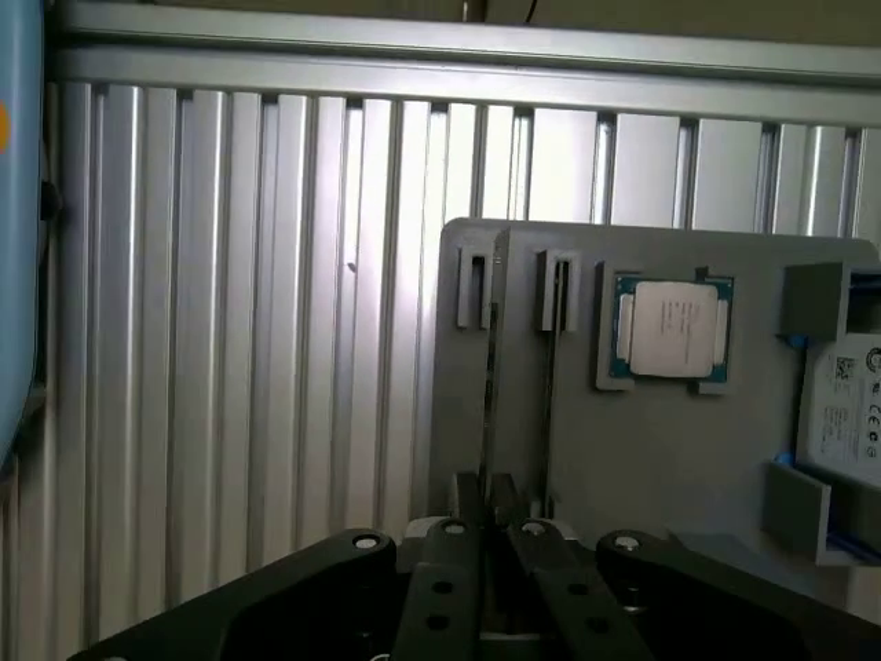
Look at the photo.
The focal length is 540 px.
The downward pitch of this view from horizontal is 88°.
